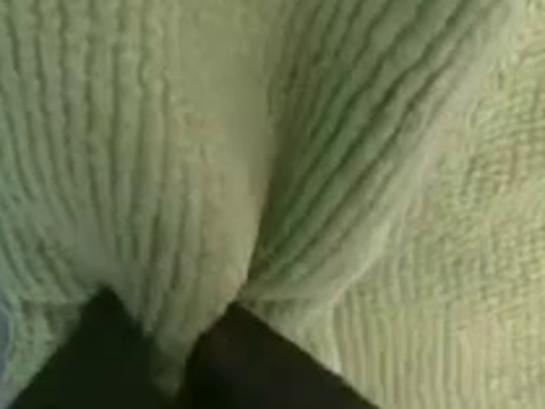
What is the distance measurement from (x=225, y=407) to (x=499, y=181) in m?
0.069

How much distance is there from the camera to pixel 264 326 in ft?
0.304

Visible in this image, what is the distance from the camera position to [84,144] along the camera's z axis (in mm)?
92

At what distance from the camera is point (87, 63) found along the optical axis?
0.088m

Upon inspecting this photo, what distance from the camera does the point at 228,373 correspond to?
0.079 metres

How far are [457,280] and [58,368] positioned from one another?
76 mm

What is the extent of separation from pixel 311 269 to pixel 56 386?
50 mm

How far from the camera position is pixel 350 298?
131 mm

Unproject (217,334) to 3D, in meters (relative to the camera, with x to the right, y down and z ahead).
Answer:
(-0.006, 0.013, 0.089)

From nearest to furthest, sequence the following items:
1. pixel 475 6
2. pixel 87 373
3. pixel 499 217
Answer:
pixel 87 373
pixel 475 6
pixel 499 217

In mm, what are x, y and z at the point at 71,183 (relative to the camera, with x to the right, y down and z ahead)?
(-23, -2, 94)

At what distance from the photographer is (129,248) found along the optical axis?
0.319 feet

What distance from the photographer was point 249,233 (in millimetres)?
107

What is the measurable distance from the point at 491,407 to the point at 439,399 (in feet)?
0.036

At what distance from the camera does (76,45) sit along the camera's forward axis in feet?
0.285

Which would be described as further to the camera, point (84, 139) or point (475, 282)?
point (475, 282)

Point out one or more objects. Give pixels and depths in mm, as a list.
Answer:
- lime green towel [157, 274]: 98 mm

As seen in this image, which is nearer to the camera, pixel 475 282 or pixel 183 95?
pixel 183 95
